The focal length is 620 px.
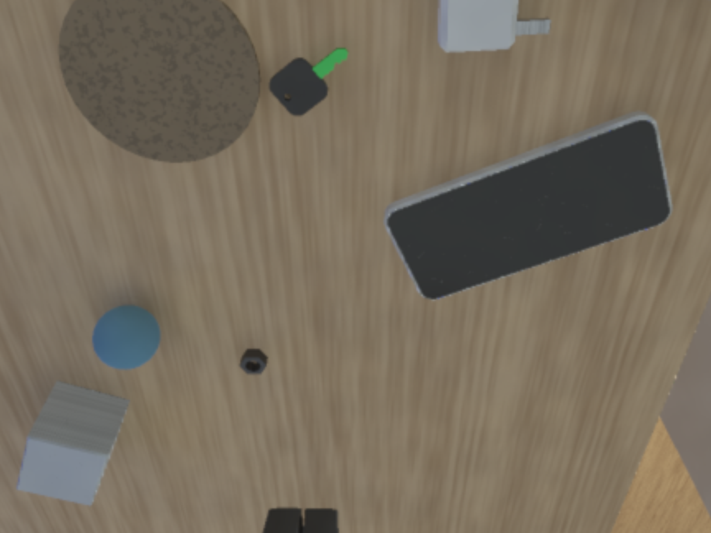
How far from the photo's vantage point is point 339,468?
0.505 meters

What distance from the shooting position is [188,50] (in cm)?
29.8

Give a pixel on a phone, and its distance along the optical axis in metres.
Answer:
[534,208], 0.347 metres

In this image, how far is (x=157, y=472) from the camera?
50.9 centimetres

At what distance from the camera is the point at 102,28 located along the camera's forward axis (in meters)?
0.292

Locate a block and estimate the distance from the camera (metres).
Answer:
(71, 443), 0.413 metres

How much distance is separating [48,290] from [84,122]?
125 mm

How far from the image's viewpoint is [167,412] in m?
0.464

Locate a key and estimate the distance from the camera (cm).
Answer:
(305,83), 30.8 cm

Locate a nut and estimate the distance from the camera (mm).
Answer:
(254, 366), 430 mm

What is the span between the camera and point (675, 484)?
6.907 ft

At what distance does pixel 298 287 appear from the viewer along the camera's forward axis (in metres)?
0.392

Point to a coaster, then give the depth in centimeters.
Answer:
[160, 64], 30.2 centimeters

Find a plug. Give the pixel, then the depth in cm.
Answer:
(486,2), 27.1 cm

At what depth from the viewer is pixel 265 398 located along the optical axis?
1.495ft

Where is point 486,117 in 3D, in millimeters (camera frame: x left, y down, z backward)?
(-69, -79, -322)

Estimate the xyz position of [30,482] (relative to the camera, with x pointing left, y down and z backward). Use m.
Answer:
(0.222, 0.147, -0.433)
